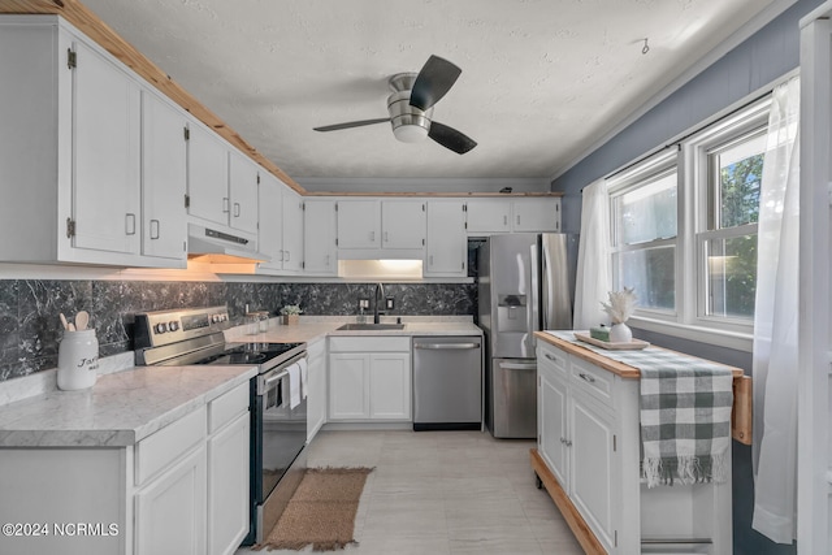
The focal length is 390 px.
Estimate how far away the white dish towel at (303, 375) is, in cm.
267.4
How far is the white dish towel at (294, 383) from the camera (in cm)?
244.7
